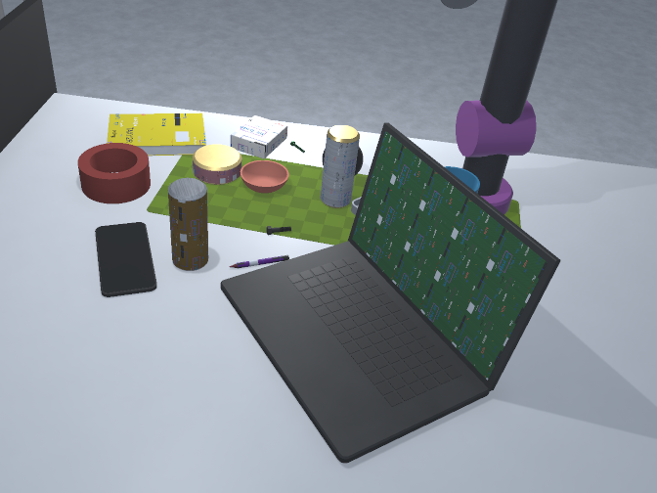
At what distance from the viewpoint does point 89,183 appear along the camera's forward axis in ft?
3.651

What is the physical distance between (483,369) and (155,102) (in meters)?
2.278

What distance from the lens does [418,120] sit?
9.581 ft

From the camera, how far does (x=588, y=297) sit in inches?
41.58

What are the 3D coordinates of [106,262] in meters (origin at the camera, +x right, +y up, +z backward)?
(-0.322, -0.023, -1.005)

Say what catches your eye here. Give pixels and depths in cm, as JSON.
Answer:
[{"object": "phone", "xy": [124, 259], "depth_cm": 101.3}, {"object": "book", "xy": [158, 132], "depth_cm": 127.6}, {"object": "can", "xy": [216, 164], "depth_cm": 118.3}]

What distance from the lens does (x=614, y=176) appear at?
1.345 meters

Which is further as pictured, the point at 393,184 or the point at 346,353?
the point at 393,184

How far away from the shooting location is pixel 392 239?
99.9 cm

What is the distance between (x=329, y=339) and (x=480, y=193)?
0.423 metres

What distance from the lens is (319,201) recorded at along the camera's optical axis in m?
1.187

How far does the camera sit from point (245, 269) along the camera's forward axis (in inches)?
40.71

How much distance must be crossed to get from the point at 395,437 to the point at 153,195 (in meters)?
0.593

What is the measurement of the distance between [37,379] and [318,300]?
14.74 inches

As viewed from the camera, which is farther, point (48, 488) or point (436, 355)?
point (436, 355)

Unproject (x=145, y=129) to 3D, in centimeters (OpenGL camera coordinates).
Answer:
(-33.8, 21.6, -127.9)

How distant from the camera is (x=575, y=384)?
36.06 inches
